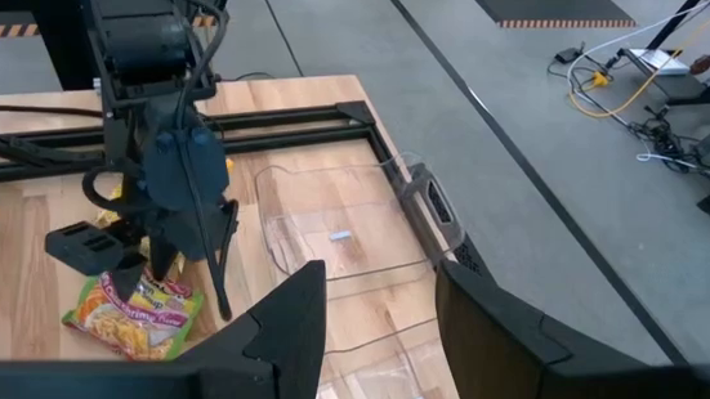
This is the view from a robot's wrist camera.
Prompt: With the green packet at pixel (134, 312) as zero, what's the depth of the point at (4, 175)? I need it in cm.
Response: 8.5

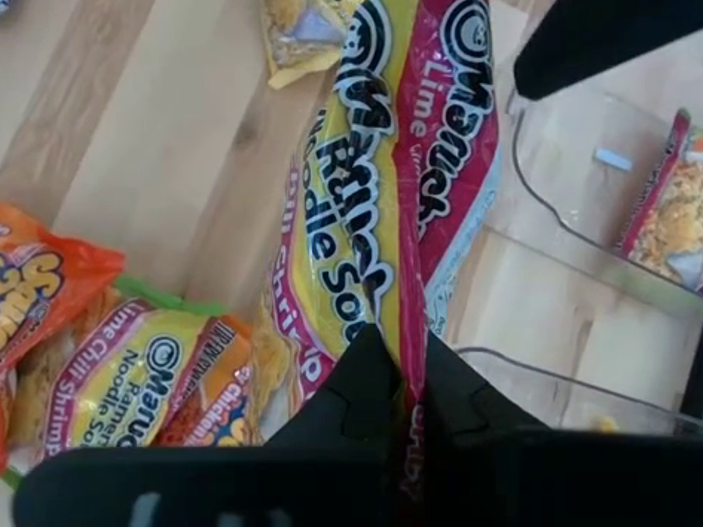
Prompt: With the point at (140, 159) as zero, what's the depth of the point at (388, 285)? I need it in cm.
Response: -23.0

